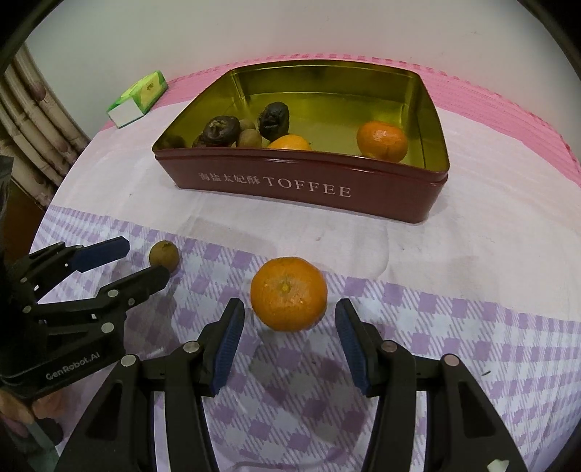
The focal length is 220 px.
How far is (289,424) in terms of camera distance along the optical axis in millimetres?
103

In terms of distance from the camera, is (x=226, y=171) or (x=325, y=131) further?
(x=325, y=131)

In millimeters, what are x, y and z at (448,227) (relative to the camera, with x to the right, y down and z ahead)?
(117, -15, 136)

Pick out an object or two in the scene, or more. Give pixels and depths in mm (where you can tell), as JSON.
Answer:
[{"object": "orange", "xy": [288, 293], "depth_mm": 108}, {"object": "curtain", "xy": [32, 119]}, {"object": "small fruit", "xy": [164, 254], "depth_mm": 145}]

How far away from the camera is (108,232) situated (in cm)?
19.8

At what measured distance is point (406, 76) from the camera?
0.17 meters

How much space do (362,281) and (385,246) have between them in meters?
0.03

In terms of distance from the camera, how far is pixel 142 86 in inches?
11.84

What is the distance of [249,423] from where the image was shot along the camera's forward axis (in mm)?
106

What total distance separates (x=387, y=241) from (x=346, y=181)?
49 mm

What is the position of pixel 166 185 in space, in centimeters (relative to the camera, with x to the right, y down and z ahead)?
(-13.2, -6.5, 20.6)

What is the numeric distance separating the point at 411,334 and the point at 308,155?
0.402 feet

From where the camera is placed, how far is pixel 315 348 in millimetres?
121

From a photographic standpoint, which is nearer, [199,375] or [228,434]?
[199,375]

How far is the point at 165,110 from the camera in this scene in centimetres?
31.2

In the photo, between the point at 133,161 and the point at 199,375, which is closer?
the point at 199,375

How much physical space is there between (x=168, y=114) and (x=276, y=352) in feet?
1.30

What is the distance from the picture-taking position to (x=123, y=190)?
226mm
